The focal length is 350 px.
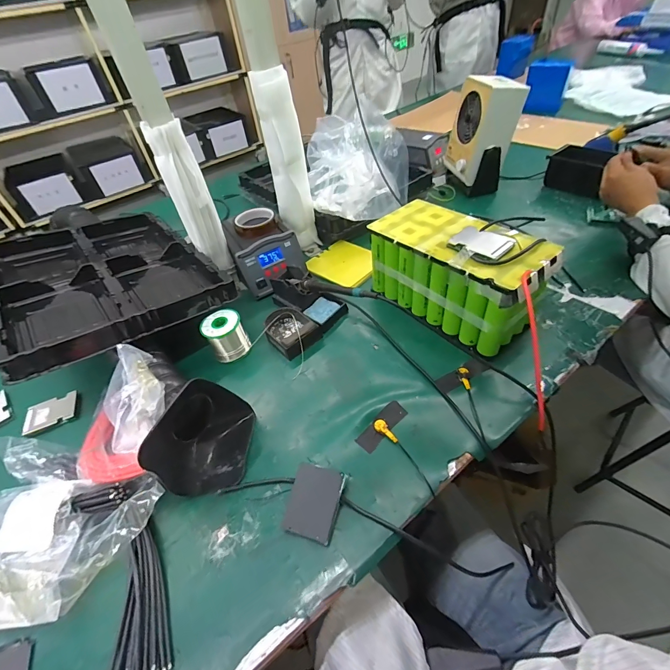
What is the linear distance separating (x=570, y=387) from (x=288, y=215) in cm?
114.1

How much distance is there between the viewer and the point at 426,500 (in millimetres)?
433

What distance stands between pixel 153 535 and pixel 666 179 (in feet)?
4.049

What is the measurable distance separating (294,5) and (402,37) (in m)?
0.490

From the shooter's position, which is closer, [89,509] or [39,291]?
[89,509]

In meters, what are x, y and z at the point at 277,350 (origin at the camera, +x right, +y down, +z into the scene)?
(-0.105, 0.028, 0.643)

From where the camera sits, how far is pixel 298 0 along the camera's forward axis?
4.608ft

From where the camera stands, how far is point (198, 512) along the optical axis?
455mm

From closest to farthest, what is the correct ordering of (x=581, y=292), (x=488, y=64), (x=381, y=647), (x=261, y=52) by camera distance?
(x=381, y=647) → (x=261, y=52) → (x=581, y=292) → (x=488, y=64)

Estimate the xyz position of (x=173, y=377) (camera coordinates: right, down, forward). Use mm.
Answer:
(-245, 65, 535)

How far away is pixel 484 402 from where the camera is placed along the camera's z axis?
0.512 metres

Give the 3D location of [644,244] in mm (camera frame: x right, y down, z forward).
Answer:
(549, -159, 624)

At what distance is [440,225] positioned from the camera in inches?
23.40

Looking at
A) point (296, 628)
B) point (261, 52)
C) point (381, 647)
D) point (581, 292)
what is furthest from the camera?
point (581, 292)

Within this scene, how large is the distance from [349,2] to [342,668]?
1.977m

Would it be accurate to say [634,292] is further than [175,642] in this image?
Yes

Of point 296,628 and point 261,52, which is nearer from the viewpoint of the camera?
point 296,628

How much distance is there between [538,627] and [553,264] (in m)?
0.480

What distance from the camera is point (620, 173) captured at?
71.1 centimetres

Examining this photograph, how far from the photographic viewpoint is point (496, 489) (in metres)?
1.035

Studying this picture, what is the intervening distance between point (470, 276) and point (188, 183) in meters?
0.500

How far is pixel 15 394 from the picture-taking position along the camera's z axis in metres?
0.635

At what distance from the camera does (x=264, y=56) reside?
595 mm
